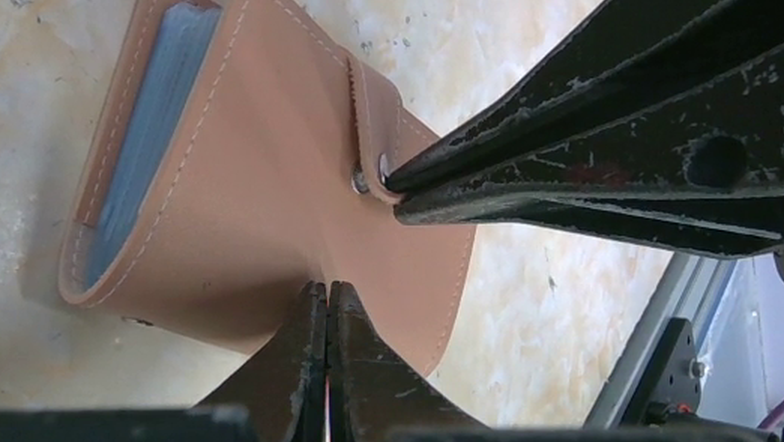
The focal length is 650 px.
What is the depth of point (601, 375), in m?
0.340
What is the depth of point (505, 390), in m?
0.266
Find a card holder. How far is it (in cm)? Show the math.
Position in the image: (257, 209)
Opposite edges: (239, 349), (327, 36)
Span in the image = √((327 − 239)² + (349 − 36)²) = 325 px
Actual span ≈ 7.2 cm
Depth = focal length × actual span ÷ span in the image = 650 × 7.2 ÷ 325 = 14.4 cm
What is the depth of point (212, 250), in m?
0.128
